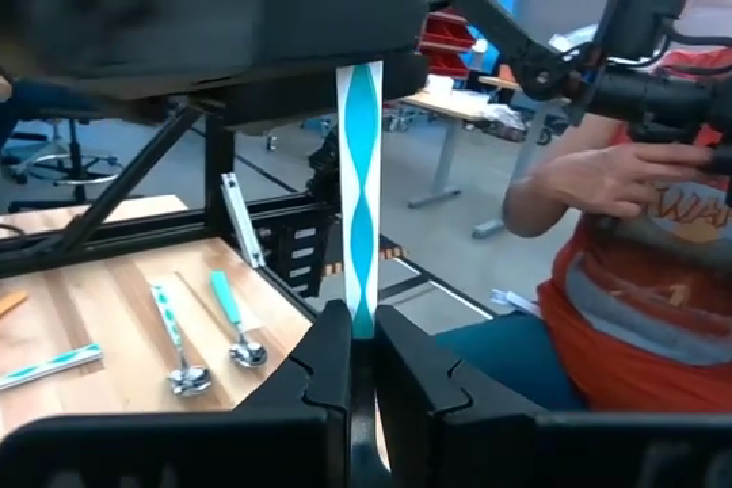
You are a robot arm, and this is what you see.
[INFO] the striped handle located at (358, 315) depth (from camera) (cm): 9.8
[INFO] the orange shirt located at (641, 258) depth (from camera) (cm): 57.5
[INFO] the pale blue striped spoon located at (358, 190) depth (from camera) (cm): 9.7
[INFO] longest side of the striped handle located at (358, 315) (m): 0.059
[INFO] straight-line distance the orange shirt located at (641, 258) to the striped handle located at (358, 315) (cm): 63.2
